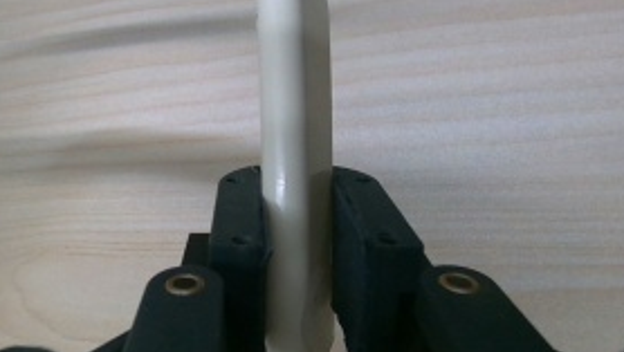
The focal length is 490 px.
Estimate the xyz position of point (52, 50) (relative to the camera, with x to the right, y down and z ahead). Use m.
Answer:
(-0.114, -0.056, 0.202)

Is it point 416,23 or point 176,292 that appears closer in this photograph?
point 176,292

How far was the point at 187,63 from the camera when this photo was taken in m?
0.187

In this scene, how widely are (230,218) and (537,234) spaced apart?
101 mm

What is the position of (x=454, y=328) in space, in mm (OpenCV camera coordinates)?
(18, 19, 64)

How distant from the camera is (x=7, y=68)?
20.4 cm

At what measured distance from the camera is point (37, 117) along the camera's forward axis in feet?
0.631

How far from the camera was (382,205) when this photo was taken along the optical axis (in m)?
0.087

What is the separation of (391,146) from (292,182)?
7.9cm

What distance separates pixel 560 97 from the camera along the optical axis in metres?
0.157

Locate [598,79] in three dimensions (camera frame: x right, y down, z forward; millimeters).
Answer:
(85, -29, 157)

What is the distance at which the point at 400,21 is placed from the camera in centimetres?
17.6

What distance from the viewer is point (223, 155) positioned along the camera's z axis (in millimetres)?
171

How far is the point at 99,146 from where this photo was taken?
7.16 inches

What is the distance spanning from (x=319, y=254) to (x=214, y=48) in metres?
0.121

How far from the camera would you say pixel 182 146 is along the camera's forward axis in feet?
0.575

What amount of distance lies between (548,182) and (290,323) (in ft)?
0.323

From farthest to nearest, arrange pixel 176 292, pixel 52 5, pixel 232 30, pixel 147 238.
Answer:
pixel 52 5 → pixel 232 30 → pixel 147 238 → pixel 176 292

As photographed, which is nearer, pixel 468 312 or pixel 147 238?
pixel 468 312

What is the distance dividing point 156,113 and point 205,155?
0.029 metres

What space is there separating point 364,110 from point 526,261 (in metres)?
0.066

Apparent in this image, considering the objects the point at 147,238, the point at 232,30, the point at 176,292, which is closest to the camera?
the point at 176,292
